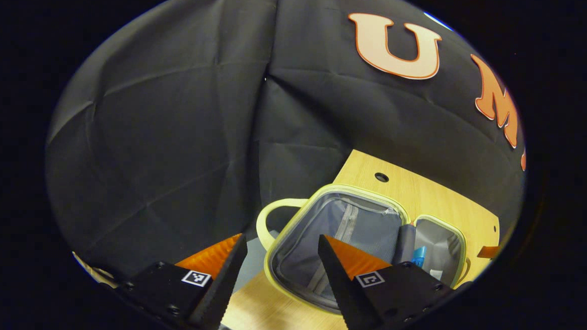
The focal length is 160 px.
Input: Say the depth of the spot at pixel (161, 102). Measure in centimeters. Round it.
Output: Around 32 cm.
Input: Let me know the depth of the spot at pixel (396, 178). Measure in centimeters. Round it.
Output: Around 53 cm.
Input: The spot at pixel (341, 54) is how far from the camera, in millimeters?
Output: Around 433 mm.
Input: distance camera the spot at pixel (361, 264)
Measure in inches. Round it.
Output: Around 3 in.
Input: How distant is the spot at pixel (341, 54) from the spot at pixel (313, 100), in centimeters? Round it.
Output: Around 25 cm.
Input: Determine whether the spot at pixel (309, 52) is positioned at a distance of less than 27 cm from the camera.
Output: No.
